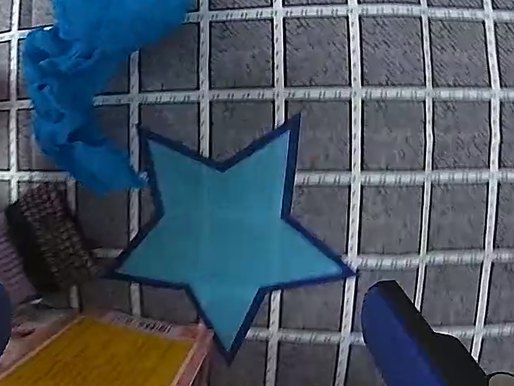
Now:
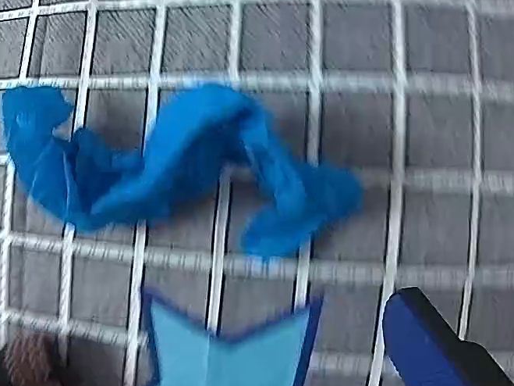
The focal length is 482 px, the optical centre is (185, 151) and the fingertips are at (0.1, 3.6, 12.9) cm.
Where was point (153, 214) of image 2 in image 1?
[143, 62]
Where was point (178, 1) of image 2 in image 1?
out of view
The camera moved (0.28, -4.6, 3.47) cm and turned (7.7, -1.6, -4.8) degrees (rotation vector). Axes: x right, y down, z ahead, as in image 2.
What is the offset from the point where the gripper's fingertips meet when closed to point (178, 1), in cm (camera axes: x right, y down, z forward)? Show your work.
Match in image 1: out of view, so can't triangulate
Depth ≈ 23.9 cm
Right of the camera ≈ -0.4 cm
Down from the camera ≈ -7.7 cm
From the fingertips = (right, down, depth) - fingertips = (-0.4, -7.7, 23.9) - (0.1, 3.6, 12.9) = (-0.5, -11.3, 11.0) cm
Between the fingers? no
